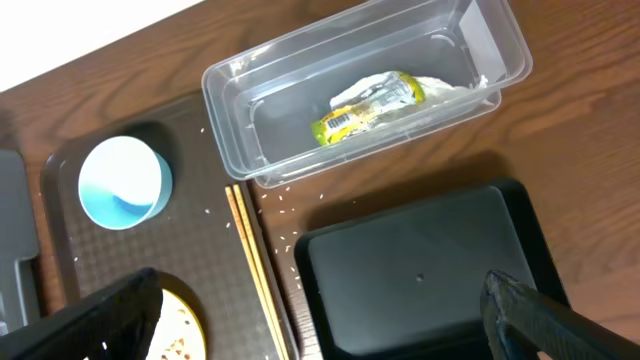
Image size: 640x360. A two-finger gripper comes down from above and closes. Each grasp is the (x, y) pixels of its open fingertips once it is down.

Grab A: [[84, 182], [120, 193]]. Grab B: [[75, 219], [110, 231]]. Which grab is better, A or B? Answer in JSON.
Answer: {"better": "A", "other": "slips"}

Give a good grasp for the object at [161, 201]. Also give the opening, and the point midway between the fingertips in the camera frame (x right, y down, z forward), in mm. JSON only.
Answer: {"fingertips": [[138, 132], [139, 194]], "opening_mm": 88, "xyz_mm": [-248, -21, 449]}

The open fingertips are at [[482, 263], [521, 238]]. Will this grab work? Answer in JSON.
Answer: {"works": false, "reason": "finger_hits_object"}

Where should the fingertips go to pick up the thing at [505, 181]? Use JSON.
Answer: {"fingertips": [[508, 244], [548, 219]]}

